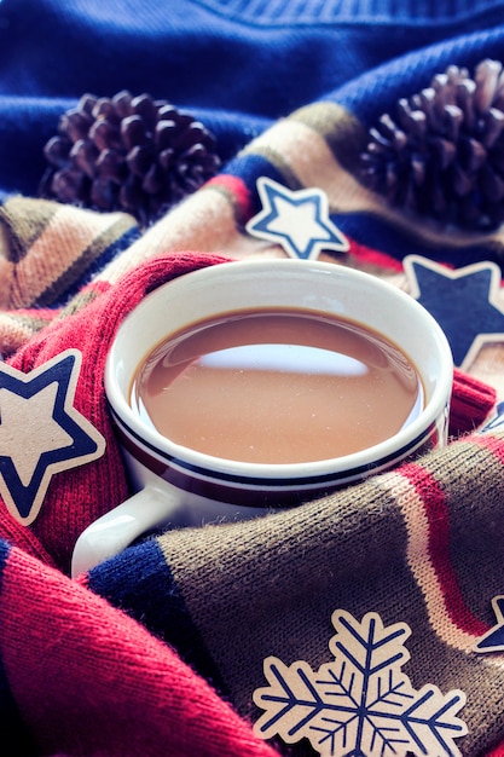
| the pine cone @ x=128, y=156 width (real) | 59 mm |
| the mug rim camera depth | 305 mm |
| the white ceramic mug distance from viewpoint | 307 mm |
